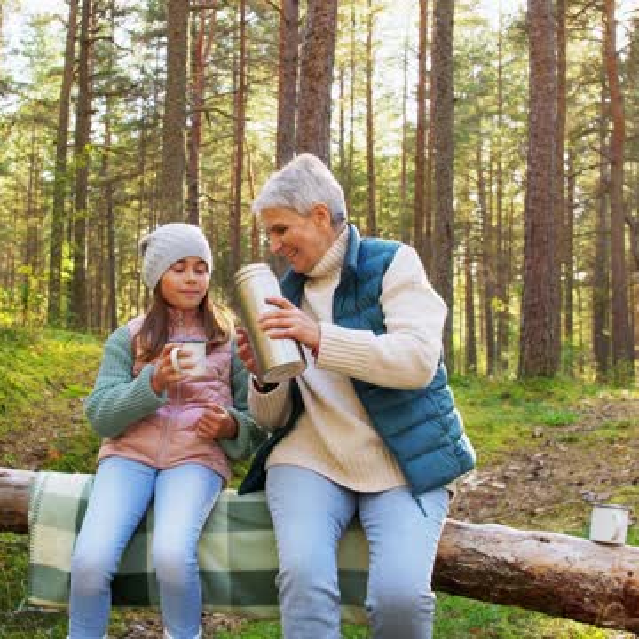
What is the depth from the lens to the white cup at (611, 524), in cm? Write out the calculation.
Edges: (588, 523), (630, 523)
True size across the view ≈ 15.6 cm
Size in pixels = 630 - 588 = 42 px
Focal length ≈ 820 px
Depth = focal length × true size / size in pixels = 820 × 15.6 / 42 = 304.6 cm
